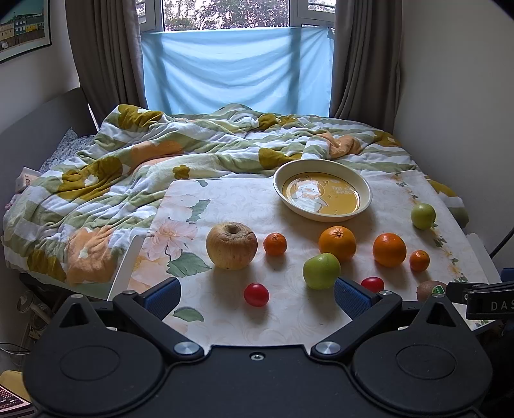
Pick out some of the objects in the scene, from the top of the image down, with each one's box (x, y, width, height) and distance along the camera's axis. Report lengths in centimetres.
- gray curtain: [330, 0, 72, 132], 121.2 cm
- blue cloth: [141, 27, 192, 89], 135.8 cm
- patterned blanket: [3, 104, 416, 194], 67.2 cm
- gray patterned pillow: [39, 128, 55, 45], 99.3 cm
- yellow white round tray: [273, 159, 99, 64], 44.0 cm
- green apple: [411, 204, 25, 26], 37.8 cm
- large yellowish apple: [206, 222, 51, 48], 30.7 cm
- orange fruit: [318, 226, 39, 37], 32.8 cm
- orange fruit: [263, 232, 24, 24], 35.1 cm
- orange fruit: [373, 233, 34, 35], 32.2 cm
- orange fruit: [409, 250, 21, 22], 31.8 cm
- green apple: [303, 253, 38, 37], 29.7 cm
- red cherry tomato: [360, 277, 25, 16], 29.3 cm
- brown kiwi: [416, 280, 31, 22], 27.3 cm
- red cherry tomato: [244, 283, 26, 24], 29.2 cm

